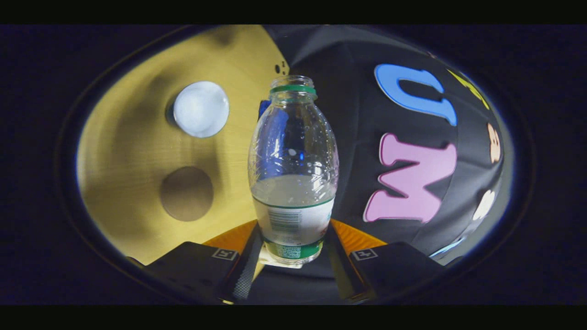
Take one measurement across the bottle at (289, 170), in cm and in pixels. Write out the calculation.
Real span ≈ 6.3 cm
Endpoints: (248, 170), (338, 170)
Span in the image = 338 − 248 = 90 px
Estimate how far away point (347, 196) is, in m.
0.431
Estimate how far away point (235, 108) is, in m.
0.225
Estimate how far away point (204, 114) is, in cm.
15.7
